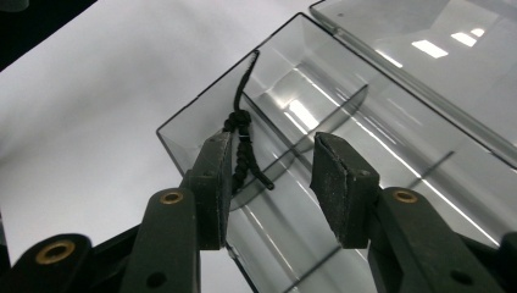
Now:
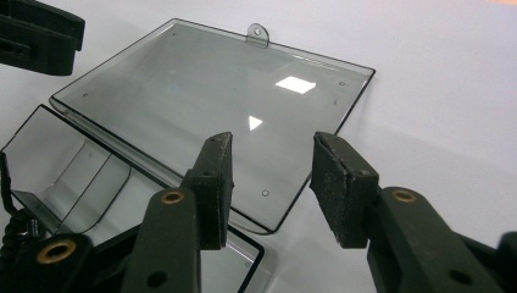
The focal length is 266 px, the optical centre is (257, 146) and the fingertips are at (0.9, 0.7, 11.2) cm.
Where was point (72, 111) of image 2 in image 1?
[336, 28]
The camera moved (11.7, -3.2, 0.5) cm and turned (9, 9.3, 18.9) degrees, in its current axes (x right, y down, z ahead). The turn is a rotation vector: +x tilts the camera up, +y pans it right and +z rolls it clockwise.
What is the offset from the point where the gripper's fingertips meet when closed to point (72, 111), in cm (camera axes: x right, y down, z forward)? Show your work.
Match in image 1: (336, 28)
Lens distortion: small
With the camera's turn undone = (336, 28) rotated by (-9, -9.3, -18.9) degrees = (256, 66)
Shift in x = 256 − 72 = 184 px
Pixels from centre = 256 − 257 = -1 px
Depth = (focal length × move right − pixels from centre × move ahead) ÷ shift = (266 × 11.7 − (-1) × 0.5) ÷ 184 = (3112.2 − (-0.5)) ÷ 184 = 3112.7 ÷ 184 = 16.9 cm
Right of the camera = (x − centre x) × depth ÷ focal length = (72 − 257) × 16.9 ÷ 266 = -11.8 cm
Down from the camera = (y − centre y) × depth ÷ focal length = (111 − 146) × 16.9 ÷ 266 = -2.2 cm
From the fingertips = (right, down, depth) − fingertips = (-11.8, -2.2, 16.9) − (0.9, 0.7, 11.2) = (-12.7, -2.9, 5.7) cm
Would closing now pinch that exact spot? no
